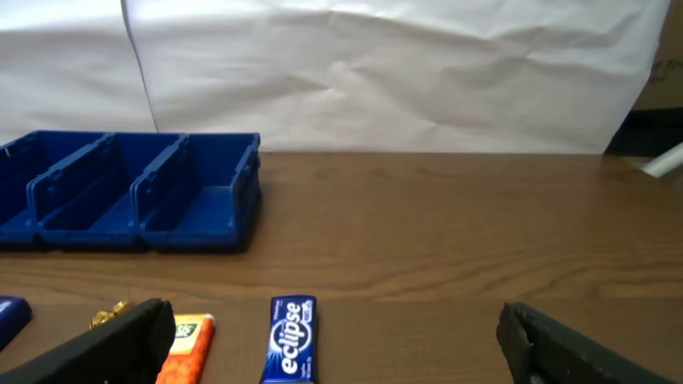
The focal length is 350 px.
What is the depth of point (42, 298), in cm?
32.2
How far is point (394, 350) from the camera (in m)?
0.280
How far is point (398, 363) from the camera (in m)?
0.271
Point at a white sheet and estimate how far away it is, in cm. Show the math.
Pixel: (372, 74)
Edge pixels: (148, 76), (648, 76)
Size in the image = 648 - 148 = 500 px
Physical size ~ 79.9 cm
Depth = focal length * physical size / size in the image = 350 * 79.9 / 500 = 55.9 cm
